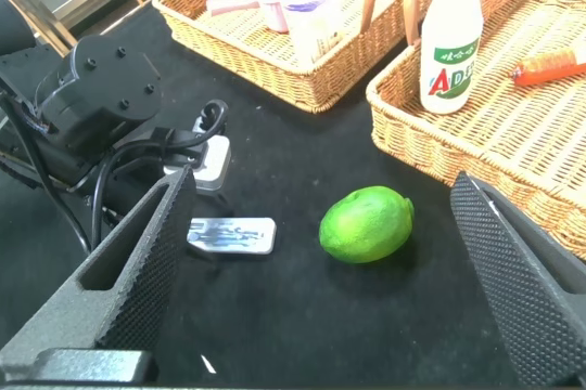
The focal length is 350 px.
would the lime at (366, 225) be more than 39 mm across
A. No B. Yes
B. Yes

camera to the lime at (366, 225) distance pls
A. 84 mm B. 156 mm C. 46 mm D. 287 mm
D. 287 mm

